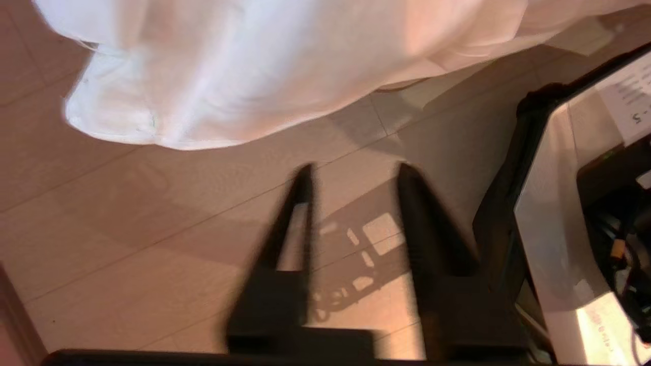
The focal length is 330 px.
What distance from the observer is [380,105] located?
27.41 inches

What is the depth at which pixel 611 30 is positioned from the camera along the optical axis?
701mm

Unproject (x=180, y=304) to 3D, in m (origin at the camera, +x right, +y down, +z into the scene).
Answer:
(-0.328, 0.260, 0.740)

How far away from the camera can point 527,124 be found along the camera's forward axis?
47.5 centimetres

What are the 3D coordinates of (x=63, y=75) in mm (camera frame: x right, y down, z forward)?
(-556, -238, 695)

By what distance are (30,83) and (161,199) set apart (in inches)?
14.38

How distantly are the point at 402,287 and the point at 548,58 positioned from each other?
0.583m

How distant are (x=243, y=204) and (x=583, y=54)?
789 mm

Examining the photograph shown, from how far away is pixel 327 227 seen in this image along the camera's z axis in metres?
0.716

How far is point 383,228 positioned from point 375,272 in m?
0.104

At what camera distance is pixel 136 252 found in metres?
0.720

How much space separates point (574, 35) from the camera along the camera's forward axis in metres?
0.702

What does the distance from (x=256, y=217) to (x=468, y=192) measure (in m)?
0.469

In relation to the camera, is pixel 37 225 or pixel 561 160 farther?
pixel 37 225

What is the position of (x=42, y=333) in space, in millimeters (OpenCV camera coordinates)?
(-626, 321, 728)

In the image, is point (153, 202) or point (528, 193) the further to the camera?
point (153, 202)

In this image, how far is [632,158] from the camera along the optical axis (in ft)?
1.509

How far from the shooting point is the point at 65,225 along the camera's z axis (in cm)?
71.1

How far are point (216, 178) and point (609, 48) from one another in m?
0.876

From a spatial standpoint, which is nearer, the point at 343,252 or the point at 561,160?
the point at 561,160

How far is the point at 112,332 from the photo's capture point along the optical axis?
2.426 feet
